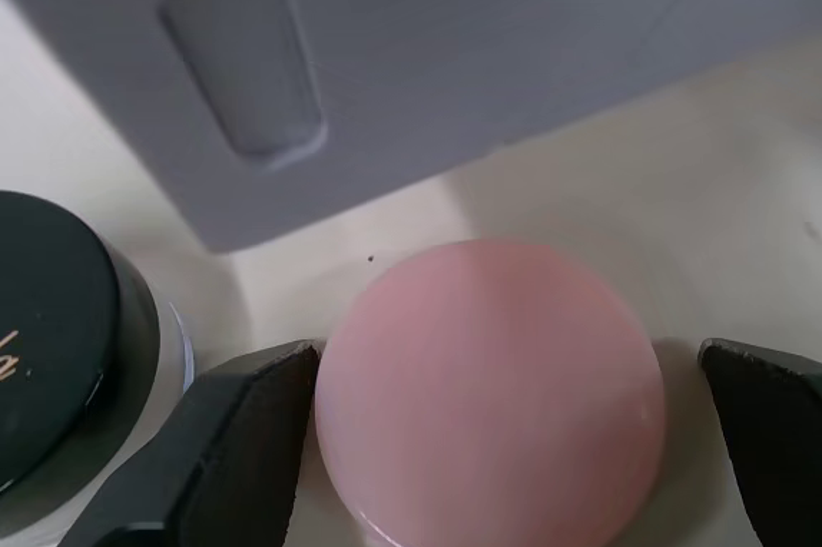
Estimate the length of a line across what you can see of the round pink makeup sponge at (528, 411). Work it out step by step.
Physical span ≈ 5.2 cm
Edges: (317, 411), (663, 411)
Apparent span = 663 − 317 = 346 px
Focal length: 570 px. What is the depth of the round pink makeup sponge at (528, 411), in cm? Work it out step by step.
Distance from the camera = focal length × physical span / apparent span = 570 × 5.2 / 346 = 8.6 cm
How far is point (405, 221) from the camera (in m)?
0.114
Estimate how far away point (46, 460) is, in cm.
6.9
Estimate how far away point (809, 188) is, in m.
0.116
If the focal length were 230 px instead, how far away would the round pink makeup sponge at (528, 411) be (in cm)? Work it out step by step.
Distance from the camera = focal length × physical span / apparent span = 230 × 5.2 / 346 = 3.5 cm
